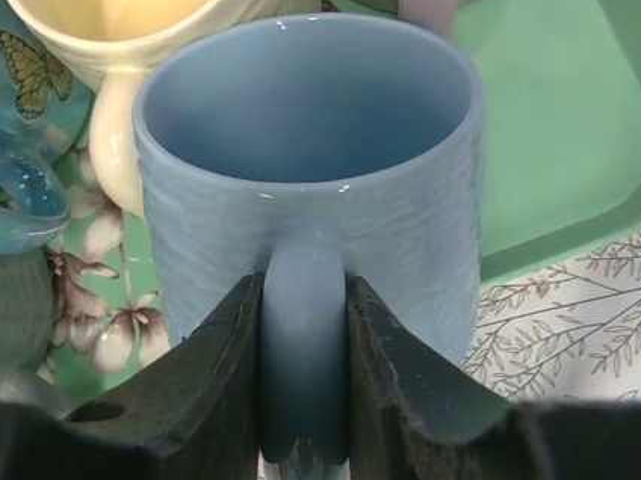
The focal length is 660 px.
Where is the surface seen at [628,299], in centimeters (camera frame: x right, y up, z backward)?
(11.5, -2.2, -24.6)

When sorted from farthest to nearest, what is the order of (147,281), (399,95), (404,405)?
(147,281) → (399,95) → (404,405)

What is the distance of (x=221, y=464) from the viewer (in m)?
0.080

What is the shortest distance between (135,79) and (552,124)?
15.8 centimetres

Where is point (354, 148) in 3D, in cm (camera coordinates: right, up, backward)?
(1.0, 2.7, -19.0)

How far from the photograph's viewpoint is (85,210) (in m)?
0.274

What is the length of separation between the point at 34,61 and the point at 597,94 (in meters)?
0.211

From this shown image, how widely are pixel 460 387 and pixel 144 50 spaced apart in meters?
0.140

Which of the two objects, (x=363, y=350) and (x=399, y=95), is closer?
(x=363, y=350)

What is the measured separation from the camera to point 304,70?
18.0 cm

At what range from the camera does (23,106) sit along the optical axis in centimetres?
22.9

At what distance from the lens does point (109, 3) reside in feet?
0.769

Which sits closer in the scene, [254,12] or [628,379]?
[254,12]

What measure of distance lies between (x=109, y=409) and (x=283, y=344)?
0.043 metres

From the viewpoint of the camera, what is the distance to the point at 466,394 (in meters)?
0.083

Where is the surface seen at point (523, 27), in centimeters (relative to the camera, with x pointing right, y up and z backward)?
(8.1, 8.5, -25.9)

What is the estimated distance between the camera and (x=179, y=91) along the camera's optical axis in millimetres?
165

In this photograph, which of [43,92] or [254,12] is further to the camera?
[43,92]

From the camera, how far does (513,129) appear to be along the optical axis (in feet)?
0.837

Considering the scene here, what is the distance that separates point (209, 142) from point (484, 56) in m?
0.135

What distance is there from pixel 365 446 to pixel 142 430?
0.042 metres

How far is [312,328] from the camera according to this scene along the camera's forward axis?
0.377 ft

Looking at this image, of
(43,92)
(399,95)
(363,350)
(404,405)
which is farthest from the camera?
(43,92)
